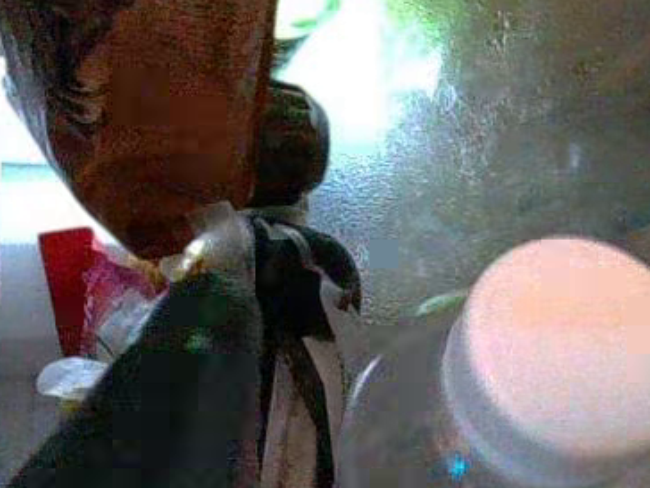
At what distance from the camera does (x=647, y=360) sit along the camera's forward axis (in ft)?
0.24

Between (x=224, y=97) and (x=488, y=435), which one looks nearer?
(x=488, y=435)

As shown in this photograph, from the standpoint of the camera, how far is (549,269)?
0.258ft

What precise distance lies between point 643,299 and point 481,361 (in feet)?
0.07

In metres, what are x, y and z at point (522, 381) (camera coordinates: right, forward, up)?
(0.020, 0.072, -0.014)

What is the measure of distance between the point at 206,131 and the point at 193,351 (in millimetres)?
205

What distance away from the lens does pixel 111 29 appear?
238mm

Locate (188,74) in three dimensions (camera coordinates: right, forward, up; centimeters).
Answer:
(-4.6, 25.5, 5.7)

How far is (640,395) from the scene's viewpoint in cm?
7.0

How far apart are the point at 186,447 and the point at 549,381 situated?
0.04 meters

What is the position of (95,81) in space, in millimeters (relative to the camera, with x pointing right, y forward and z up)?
(-73, 245, 52)

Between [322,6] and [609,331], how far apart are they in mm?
346

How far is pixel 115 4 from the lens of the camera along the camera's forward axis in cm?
23.5

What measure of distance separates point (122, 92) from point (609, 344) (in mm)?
209

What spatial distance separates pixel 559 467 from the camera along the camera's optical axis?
7.0 cm

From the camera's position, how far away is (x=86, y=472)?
6.5 cm

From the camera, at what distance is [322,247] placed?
0.31 metres

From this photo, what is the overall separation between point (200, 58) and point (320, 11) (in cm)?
15.6

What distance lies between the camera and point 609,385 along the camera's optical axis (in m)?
0.07
